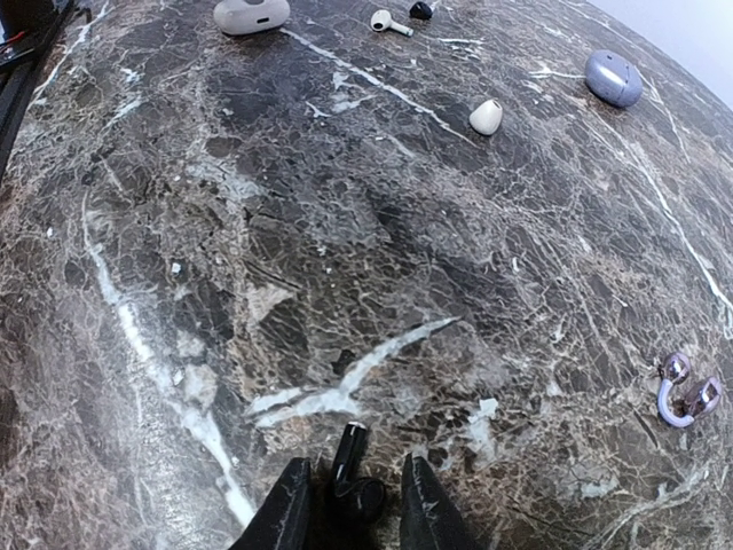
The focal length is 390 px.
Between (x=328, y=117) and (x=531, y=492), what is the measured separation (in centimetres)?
17.8

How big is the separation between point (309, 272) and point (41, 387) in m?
0.105

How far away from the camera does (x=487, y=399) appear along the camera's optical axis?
0.112 meters

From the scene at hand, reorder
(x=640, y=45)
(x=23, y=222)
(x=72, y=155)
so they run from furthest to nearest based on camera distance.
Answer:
1. (x=640, y=45)
2. (x=72, y=155)
3. (x=23, y=222)

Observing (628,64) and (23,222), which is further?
(628,64)

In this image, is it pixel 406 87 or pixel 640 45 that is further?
pixel 640 45

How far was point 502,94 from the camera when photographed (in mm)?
211

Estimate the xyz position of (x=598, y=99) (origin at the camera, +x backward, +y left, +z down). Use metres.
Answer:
(-0.230, -0.178, -0.130)

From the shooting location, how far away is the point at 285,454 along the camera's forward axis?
0.100m

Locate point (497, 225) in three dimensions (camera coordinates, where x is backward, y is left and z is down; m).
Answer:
(-0.151, -0.058, -0.021)

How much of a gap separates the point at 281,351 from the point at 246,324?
1.4cm

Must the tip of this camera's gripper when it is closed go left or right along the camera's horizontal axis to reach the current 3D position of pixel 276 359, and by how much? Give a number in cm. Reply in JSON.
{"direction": "left", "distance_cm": 2.4}

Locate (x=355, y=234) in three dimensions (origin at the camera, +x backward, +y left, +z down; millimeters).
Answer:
(-143, 0, -15)

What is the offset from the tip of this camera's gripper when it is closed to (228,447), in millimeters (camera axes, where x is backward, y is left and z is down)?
(-6, 36, -4)

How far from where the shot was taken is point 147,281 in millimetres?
126

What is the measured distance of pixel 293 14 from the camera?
0.262 meters

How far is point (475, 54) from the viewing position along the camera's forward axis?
24.1 cm

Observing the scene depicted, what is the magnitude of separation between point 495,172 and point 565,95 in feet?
0.401

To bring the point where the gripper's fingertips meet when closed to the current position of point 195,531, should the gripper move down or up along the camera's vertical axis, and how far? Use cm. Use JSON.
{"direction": "down", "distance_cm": 1.8}

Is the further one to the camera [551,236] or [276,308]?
[551,236]

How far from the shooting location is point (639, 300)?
13.7 centimetres

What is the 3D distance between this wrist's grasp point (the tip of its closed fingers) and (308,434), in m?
0.019

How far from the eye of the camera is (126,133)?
6.73 inches

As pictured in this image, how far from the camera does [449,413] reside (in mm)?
110

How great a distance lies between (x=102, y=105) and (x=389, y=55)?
0.600ft

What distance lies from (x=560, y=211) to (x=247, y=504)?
16.7 centimetres

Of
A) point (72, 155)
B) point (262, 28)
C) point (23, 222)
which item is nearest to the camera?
point (23, 222)
